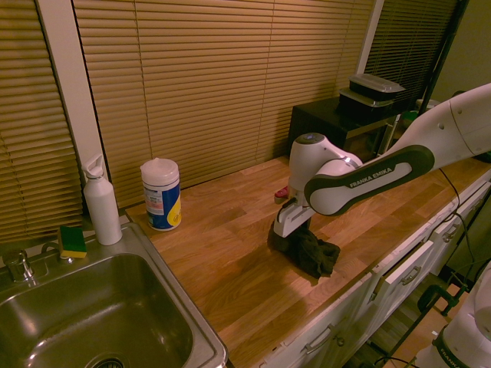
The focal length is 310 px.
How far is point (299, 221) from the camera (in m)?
0.83
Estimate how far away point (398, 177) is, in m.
0.56
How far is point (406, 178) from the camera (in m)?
0.55
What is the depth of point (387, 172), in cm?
56.2
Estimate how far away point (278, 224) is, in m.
0.80
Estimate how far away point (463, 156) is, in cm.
53.1
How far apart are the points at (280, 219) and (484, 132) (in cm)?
45.1
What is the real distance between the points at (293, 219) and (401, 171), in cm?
31.9
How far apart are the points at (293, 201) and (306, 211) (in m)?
0.07
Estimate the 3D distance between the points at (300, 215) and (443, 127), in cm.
39.9
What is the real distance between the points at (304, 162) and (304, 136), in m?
0.07
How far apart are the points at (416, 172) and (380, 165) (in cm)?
6.1
